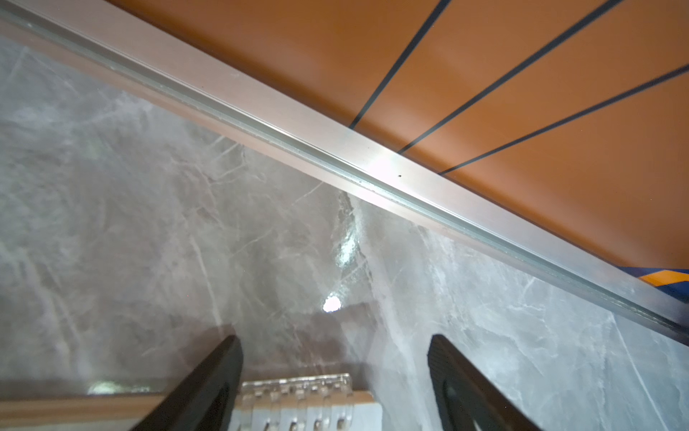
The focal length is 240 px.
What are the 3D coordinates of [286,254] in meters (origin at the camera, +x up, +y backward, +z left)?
(-0.018, -0.109, 0.023)

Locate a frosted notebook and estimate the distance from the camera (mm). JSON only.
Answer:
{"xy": [309, 407], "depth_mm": 103}

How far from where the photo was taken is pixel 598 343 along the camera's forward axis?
0.17 metres

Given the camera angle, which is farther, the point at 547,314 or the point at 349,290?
the point at 547,314

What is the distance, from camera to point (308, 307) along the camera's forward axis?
0.357 ft

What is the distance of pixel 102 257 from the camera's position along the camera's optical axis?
0.09 m

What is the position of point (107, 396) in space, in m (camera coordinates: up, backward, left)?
(-0.060, -0.084, 0.080)

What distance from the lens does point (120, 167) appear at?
95mm

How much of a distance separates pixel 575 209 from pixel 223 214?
0.22 metres

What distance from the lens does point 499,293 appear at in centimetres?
14.5

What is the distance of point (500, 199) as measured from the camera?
0.18 metres

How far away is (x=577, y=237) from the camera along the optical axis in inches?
7.61

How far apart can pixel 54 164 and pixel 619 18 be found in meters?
0.19

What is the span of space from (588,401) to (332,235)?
198mm

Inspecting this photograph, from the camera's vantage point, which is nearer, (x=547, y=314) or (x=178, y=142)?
(x=178, y=142)

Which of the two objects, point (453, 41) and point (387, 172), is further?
point (387, 172)

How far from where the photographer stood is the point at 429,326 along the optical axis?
0.415ft

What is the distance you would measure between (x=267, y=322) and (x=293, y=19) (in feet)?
0.39
